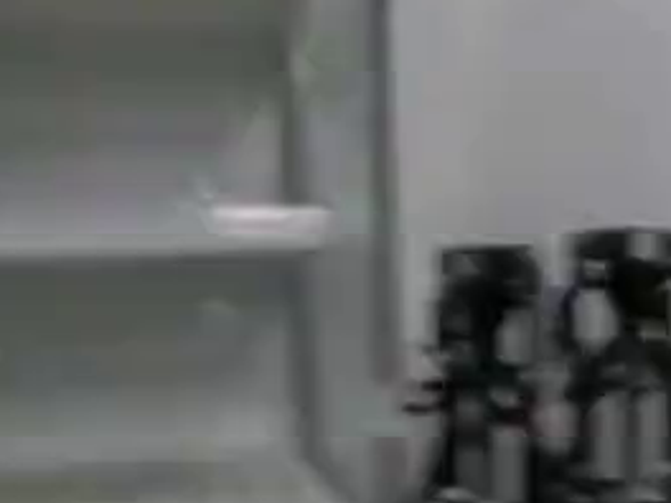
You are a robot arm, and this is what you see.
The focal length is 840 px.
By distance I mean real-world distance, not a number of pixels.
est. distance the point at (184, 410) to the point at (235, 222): 0.45 meters
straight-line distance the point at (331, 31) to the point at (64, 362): 0.63 meters
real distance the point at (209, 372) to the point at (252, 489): 0.27 meters
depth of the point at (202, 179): 1.38 meters
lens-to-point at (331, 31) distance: 1.12 meters
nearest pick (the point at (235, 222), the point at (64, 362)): the point at (235, 222)
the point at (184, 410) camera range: 1.32 meters
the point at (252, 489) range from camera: 1.11 meters
